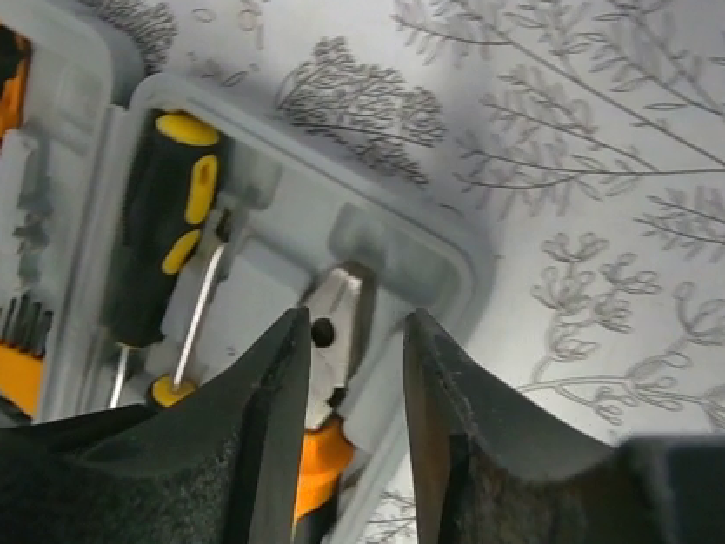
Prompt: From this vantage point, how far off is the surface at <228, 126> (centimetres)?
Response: 19.3

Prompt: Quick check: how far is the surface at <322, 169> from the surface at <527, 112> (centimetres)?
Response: 5.7

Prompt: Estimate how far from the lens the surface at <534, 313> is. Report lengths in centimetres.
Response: 19.4

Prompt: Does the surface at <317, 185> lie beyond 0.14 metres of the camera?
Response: Yes.

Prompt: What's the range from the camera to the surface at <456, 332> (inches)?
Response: 7.6

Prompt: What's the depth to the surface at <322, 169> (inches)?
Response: 7.4

